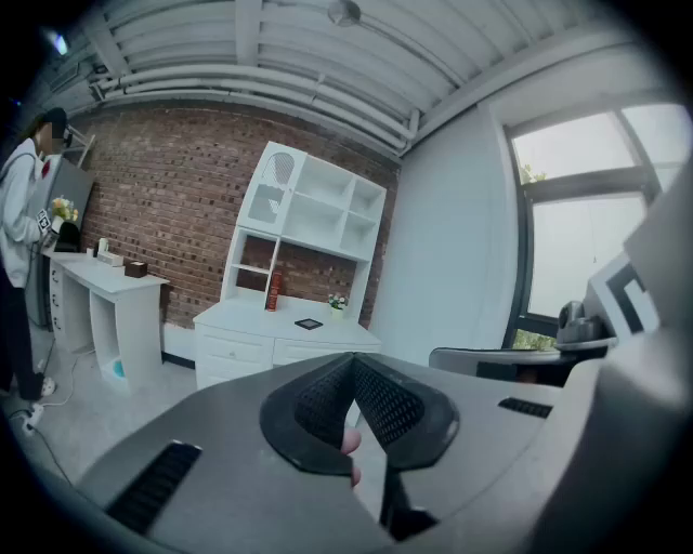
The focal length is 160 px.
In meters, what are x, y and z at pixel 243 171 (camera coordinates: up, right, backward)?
(0.895, -0.910, -1.119)

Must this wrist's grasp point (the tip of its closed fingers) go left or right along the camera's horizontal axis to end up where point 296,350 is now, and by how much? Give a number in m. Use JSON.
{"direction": "left", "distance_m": 0.269}

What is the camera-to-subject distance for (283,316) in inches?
38.86

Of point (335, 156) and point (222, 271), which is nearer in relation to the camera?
point (222, 271)

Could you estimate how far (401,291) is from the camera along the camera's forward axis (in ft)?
4.48

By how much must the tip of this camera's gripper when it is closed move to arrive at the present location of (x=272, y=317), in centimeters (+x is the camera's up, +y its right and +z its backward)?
(-20.1, -47.0, -80.4)

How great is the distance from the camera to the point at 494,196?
2.484 feet

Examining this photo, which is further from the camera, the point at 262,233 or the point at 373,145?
the point at 373,145

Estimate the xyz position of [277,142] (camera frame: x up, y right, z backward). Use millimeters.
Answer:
(1240, -664, -1199)

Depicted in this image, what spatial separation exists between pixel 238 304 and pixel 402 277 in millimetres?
1272

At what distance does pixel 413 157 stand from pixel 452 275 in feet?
4.80

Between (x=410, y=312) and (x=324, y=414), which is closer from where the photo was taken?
(x=324, y=414)

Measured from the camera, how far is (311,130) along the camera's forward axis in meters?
1.30

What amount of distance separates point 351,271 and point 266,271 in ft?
2.55

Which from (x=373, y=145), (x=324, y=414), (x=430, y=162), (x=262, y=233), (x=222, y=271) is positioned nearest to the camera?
(x=324, y=414)

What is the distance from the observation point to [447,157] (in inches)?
44.11

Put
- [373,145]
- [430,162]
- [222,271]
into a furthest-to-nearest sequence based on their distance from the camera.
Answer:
[373,145], [430,162], [222,271]

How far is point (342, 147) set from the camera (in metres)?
1.44

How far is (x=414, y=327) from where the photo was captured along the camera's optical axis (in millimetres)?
1153

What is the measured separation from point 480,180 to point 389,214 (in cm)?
95.3

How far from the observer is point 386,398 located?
73 millimetres

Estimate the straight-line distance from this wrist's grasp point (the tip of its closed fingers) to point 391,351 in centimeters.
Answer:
136.3

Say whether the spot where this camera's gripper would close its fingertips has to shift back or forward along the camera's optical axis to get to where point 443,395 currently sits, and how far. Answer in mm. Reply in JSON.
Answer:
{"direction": "back", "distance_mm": 56}

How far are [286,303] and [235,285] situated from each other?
1.386 feet

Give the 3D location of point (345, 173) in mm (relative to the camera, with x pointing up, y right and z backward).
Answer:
(802, -26, -1164)

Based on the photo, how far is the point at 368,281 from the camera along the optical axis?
162.9 centimetres
